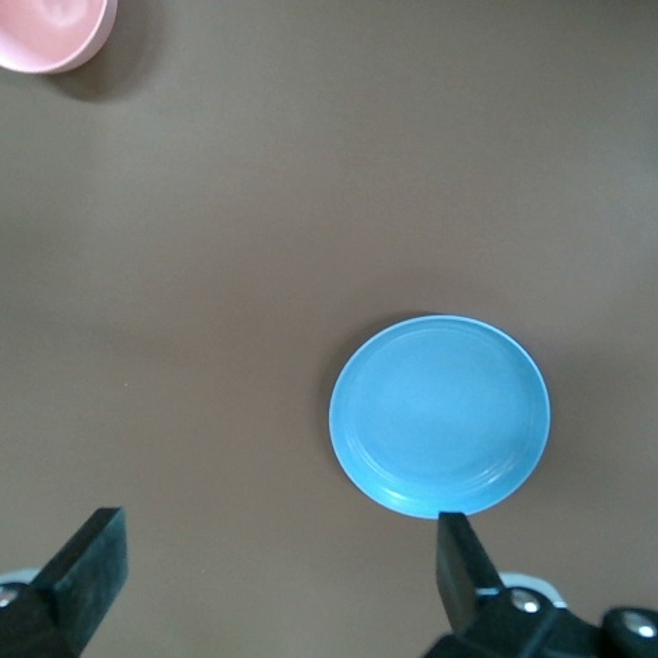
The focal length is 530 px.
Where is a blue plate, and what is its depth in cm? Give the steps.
Position in the image: (442, 400)
Edge pixels: (331, 416), (549, 416)
Size in pixels = 549 - 331 = 218 px
Physical size: about 19.8 cm
Depth = focal length * physical size / size in pixels = 530 * 19.8 / 218 = 48.1 cm
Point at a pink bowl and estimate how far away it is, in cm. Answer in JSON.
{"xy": [23, 34], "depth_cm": 44.9}
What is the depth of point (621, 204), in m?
0.450
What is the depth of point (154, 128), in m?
0.469
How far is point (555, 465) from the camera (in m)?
0.507
